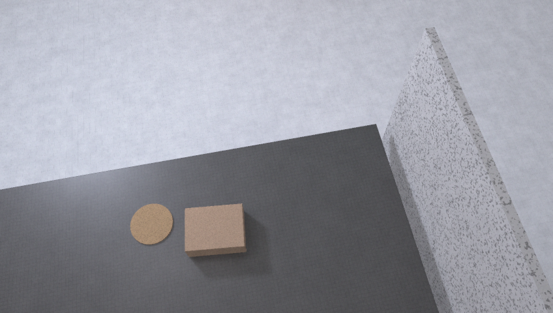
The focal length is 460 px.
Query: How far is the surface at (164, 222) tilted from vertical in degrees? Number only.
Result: 90
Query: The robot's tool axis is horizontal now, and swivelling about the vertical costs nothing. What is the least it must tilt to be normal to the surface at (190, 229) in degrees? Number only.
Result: 90
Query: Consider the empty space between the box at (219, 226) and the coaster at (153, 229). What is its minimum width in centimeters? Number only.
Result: 3.9
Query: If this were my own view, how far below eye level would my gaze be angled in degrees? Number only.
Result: 63
